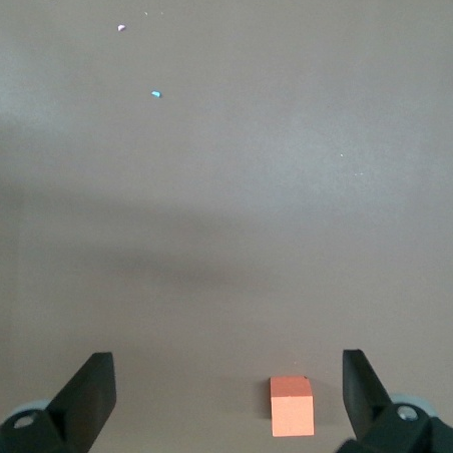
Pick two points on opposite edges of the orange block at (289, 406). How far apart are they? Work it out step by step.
Real size ≈ 5.9 cm
Edges: (272, 407), (313, 405)
Size in pixels = √((313 - 272)² + (407 - 405)²) = 41 px
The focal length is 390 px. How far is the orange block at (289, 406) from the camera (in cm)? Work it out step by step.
Depth = focal length × real size / size in pixels = 390 × 5.9 / 41 = 56.1 cm
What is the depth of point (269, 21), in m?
0.561
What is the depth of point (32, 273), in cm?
59.5
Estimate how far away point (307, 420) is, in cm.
55.6
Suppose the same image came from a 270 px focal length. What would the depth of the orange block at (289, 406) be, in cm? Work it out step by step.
Depth = focal length × real size / size in pixels = 270 × 5.9 / 41 = 38.9 cm
